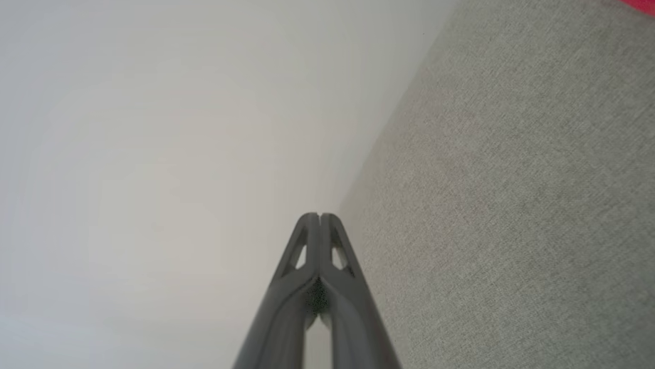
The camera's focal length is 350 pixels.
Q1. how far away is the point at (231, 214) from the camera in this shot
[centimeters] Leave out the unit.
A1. 61.2

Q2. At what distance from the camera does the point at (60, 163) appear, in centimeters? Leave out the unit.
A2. 52.0

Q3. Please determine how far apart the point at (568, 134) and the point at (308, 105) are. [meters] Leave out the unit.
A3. 0.404

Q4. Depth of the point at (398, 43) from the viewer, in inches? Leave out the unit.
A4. 21.2

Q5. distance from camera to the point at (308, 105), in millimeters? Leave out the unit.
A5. 535

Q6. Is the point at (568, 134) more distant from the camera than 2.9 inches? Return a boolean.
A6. true

